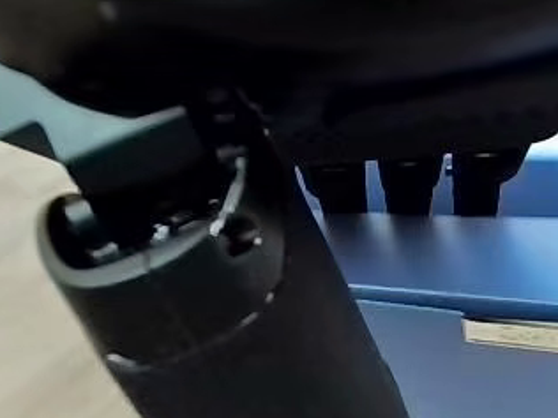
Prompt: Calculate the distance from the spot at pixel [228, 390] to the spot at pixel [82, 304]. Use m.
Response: Approximately 0.021 m.

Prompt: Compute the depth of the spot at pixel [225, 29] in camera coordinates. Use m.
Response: Estimated at 0.058 m.

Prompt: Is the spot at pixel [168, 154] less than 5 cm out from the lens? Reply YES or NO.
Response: NO.

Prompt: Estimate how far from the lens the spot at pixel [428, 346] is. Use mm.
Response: It's 128 mm away.

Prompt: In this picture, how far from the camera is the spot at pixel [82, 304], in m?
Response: It's about 0.069 m away.

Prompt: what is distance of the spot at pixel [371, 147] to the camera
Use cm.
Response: I'd say 7.7 cm.

